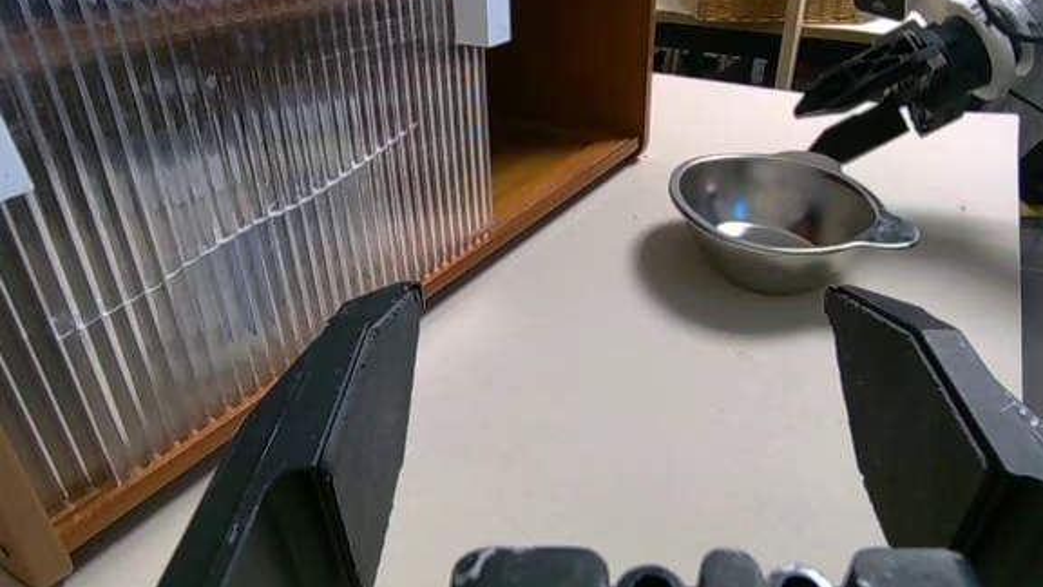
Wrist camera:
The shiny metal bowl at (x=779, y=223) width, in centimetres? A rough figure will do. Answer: It measures about 12 centimetres.
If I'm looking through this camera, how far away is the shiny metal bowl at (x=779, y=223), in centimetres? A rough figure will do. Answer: The camera is 46 centimetres from the shiny metal bowl at (x=779, y=223).
